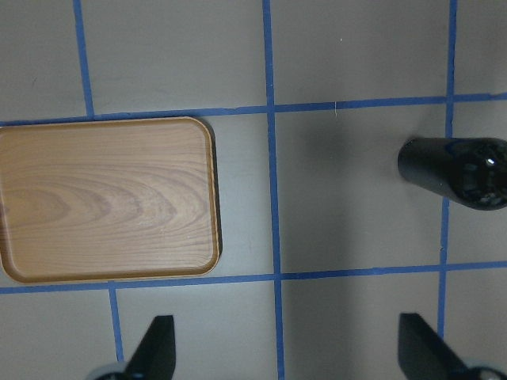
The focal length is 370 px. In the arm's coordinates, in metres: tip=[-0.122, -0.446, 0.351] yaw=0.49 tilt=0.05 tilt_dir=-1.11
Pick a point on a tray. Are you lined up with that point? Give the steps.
Tray: at (108, 199)
Where the gripper would land: (264, 191)
Offset right in the image ~ -0.220 m
Offset up in the image ~ -0.009 m
Image right, in the arm's axes = (cos(yaw), sin(yaw)) = (cos(0.49), sin(0.49)) = (0.882, 0.471)
Image up, in the arm's axes = (-sin(yaw), cos(yaw)) = (-0.471, 0.882)
Move = offset right * image right + offset up * image up = -0.220 * (0.882, 0.471) + (-0.009) * (-0.471, 0.882) = (-0.190, -0.112) m
Goal = tip + move = (-0.122, -0.446) + (-0.190, -0.112) = (-0.312, -0.558) m
Length of the move = sqrt((-0.190)**2 + (-0.112)**2) = 0.221 m
Lined up (within 0.02 m)? 0.221 >= 0.02, so no
